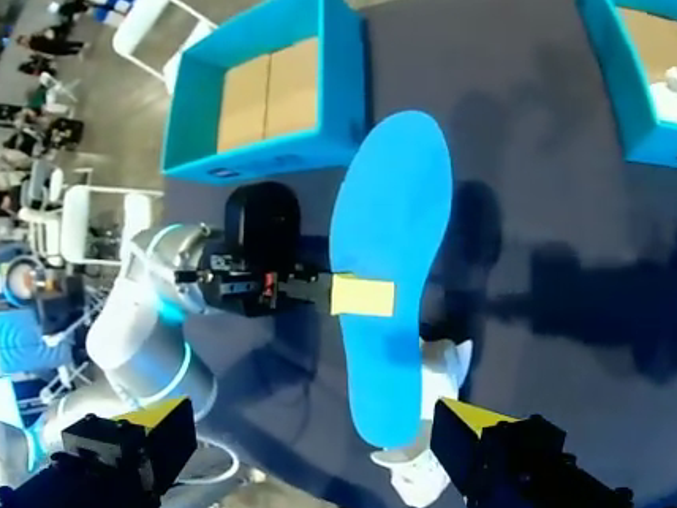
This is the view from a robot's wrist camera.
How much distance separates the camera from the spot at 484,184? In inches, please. It's roughly 17.1 in from the lens.
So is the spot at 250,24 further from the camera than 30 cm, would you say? yes
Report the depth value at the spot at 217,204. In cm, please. 69.3 cm from the camera.
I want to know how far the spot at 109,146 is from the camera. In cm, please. The spot at 109,146 sits about 279.7 cm away.
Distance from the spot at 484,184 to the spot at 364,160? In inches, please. Just about 10.4 in.
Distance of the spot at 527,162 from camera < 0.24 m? no
